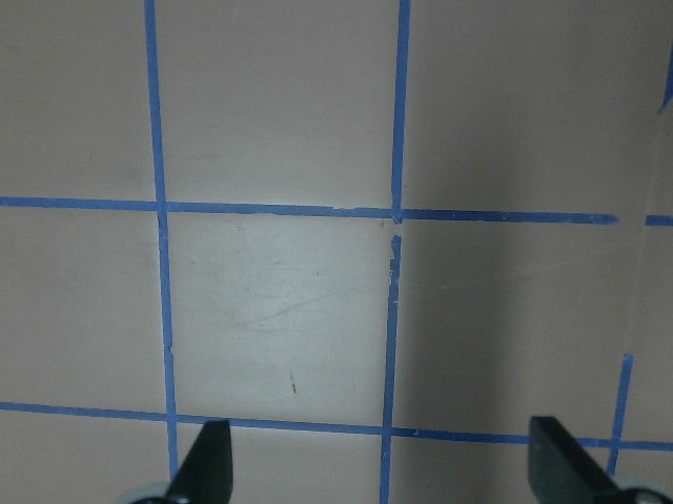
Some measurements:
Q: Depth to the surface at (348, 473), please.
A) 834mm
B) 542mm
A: B) 542mm
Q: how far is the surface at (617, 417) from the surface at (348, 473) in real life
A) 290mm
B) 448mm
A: A) 290mm
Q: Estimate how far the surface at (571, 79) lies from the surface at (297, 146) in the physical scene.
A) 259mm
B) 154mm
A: A) 259mm
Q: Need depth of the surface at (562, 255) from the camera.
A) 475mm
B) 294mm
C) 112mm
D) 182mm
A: A) 475mm
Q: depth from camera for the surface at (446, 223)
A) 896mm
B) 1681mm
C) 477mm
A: C) 477mm
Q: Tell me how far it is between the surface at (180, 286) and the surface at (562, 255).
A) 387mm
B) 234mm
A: A) 387mm
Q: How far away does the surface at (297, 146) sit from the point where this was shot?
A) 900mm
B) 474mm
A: B) 474mm
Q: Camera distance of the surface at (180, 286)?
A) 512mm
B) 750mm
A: A) 512mm
